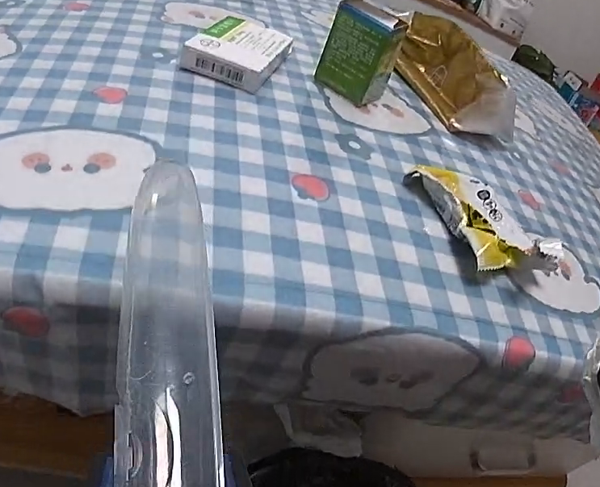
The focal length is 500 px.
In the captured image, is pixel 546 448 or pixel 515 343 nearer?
pixel 515 343

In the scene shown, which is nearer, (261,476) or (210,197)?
(210,197)

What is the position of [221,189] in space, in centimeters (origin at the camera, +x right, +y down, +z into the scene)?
(-4.1, -2.9, 26.7)

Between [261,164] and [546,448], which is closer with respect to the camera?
[261,164]

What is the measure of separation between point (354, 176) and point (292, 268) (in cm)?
10.3

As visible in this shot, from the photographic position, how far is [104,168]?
0.824 ft

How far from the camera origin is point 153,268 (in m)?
0.146

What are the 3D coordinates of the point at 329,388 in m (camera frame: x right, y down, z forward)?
(0.018, 0.080, 0.273)

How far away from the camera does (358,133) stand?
364mm

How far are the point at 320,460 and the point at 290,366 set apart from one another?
180 millimetres

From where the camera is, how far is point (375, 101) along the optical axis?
416 mm

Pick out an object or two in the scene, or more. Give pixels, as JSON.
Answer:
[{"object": "long clear plastic case", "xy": [166, 387]}]

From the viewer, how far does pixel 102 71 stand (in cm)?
32.5

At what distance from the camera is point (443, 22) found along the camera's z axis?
1.508ft

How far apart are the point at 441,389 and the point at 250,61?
0.254m

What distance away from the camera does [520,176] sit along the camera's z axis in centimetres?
43.0

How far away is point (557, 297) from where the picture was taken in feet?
1.057

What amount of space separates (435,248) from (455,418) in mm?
117
